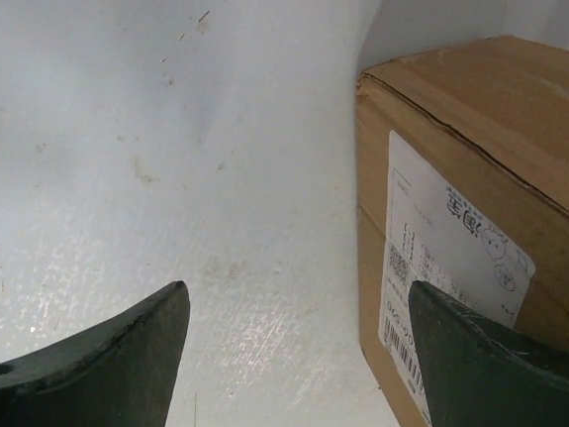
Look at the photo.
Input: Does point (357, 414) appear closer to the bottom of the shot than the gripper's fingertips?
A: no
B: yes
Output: B
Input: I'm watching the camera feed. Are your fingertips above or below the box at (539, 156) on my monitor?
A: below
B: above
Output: A
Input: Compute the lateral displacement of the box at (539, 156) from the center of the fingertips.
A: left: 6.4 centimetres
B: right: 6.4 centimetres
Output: B
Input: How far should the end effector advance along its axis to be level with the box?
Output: 0.6 centimetres
